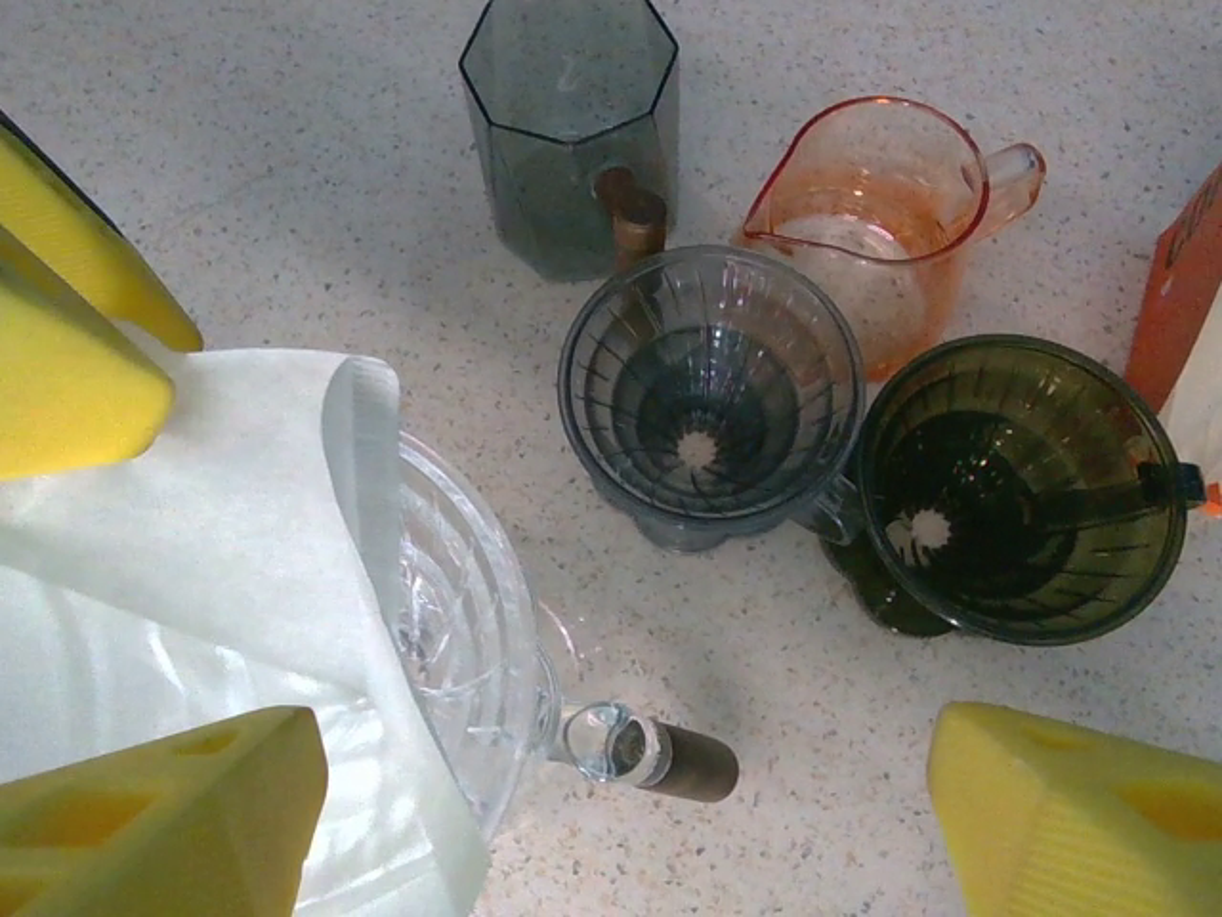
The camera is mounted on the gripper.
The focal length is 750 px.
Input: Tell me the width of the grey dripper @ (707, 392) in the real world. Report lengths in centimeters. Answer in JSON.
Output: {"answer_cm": 10.5}
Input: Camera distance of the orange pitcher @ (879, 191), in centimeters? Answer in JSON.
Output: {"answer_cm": 34.2}
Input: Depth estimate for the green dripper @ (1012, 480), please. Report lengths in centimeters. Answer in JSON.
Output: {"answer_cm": 29.4}
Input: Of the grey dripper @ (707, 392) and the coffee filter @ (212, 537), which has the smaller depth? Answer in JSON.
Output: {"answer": "coffee filter"}
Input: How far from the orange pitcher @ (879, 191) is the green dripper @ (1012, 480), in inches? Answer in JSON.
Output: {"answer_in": 5.7}
